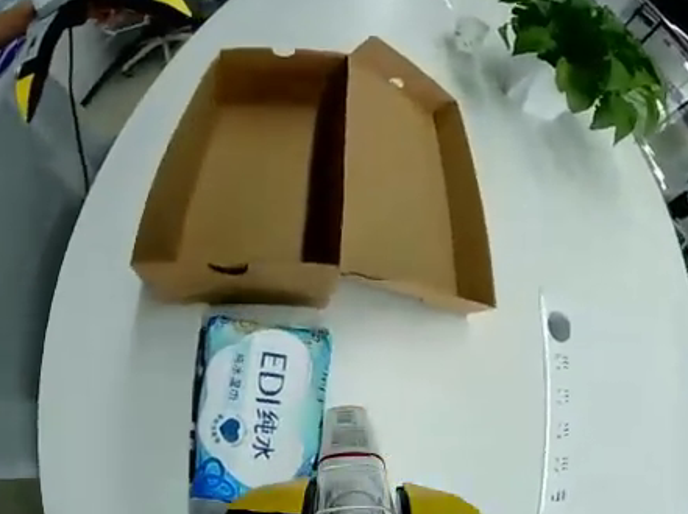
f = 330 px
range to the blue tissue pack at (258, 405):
196mm.
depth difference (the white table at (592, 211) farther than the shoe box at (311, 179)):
100mm.
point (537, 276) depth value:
366mm.
